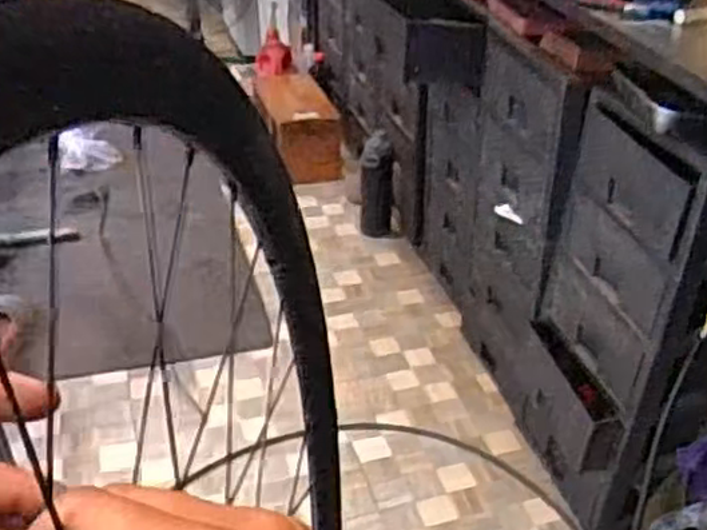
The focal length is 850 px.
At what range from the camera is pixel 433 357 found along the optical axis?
200.9cm

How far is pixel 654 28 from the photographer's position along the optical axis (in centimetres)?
139.7

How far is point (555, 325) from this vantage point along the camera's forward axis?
5.214ft

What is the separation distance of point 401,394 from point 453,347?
0.214m

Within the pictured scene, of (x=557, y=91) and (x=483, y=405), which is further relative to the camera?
(x=483, y=405)

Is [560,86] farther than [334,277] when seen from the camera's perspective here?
No

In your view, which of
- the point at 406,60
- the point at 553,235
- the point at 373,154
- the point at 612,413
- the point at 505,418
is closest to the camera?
the point at 612,413

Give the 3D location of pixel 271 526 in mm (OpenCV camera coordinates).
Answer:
(-24, 79, 262)

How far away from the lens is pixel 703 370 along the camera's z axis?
4.287 ft

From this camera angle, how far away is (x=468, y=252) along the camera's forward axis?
2.032m

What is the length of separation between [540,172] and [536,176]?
0.019 metres

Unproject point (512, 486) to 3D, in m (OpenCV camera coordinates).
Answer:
(0.314, 0.440, 1.647)

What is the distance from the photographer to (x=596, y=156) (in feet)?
4.636

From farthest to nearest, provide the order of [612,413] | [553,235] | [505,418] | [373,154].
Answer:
[373,154] → [505,418] → [553,235] → [612,413]

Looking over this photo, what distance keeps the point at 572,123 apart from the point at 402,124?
3.210 feet

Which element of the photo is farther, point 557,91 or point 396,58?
point 396,58

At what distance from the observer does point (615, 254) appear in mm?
1388

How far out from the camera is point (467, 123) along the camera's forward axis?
1.953m

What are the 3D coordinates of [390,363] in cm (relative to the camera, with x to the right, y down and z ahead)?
(9.0, 22.9, 198.6)

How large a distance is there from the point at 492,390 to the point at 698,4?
2.977 ft

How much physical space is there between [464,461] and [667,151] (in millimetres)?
793

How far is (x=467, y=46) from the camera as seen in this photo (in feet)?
6.178

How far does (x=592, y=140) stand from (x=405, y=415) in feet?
2.453
